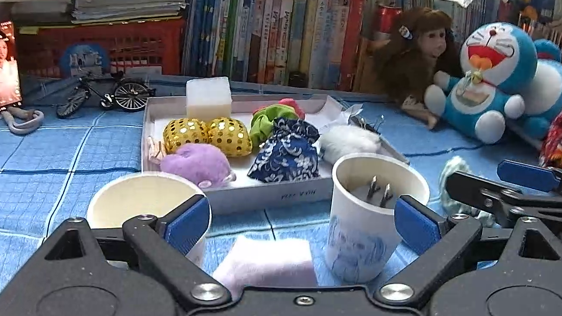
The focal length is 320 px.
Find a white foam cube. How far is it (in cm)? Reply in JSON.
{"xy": [208, 98], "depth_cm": 40.7}
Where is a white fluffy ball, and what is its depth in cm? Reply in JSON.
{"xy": [347, 139], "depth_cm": 38.3}
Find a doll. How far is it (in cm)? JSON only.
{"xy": [418, 56], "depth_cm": 61.7}
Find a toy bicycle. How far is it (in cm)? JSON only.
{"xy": [106, 94], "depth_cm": 44.6}
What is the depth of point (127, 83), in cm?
49.6
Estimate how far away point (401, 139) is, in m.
0.512
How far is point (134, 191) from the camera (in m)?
0.188
